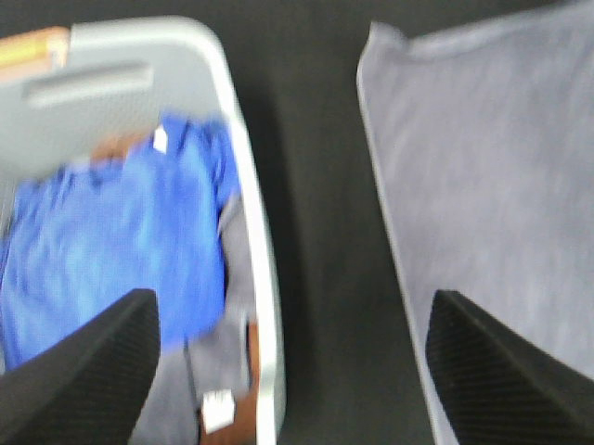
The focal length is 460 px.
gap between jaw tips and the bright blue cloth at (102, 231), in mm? 337 millimetres.
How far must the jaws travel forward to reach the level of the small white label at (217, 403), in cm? 20.4 centimetres.
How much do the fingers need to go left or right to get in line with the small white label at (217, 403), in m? Left by 0.063 metres.
